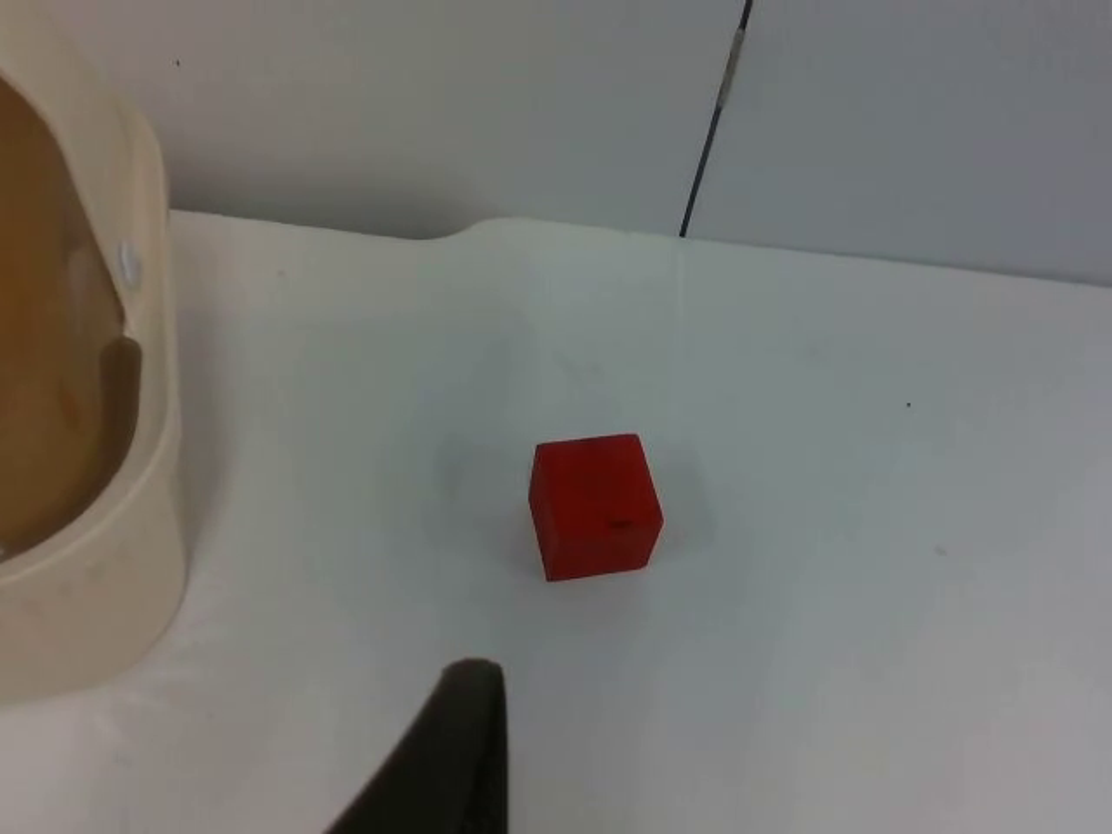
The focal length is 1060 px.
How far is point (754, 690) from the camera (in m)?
0.486
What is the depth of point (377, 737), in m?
0.456
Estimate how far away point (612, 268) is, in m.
0.635
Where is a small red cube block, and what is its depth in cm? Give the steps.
Position in the image: (593, 496)
Edge pixels: (585, 439), (605, 571)
Size in the image = sqrt((605 - 585)**2 + (571 - 439)**2) = 134 px
Actual size ~ 6.4 cm
Depth = focal length * actual size / size in the image = 1060 * 6.4 / 134 = 50.6 cm
